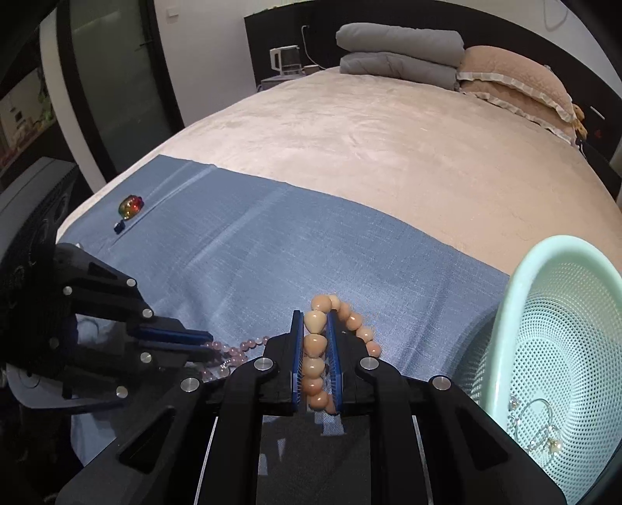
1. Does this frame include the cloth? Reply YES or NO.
YES.
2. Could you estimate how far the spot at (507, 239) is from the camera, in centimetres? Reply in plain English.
18.9 centimetres or so.
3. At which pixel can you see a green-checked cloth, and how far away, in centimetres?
I don't see any green-checked cloth in this image.
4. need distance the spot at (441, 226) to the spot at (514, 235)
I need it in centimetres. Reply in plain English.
roughly 9.8 centimetres
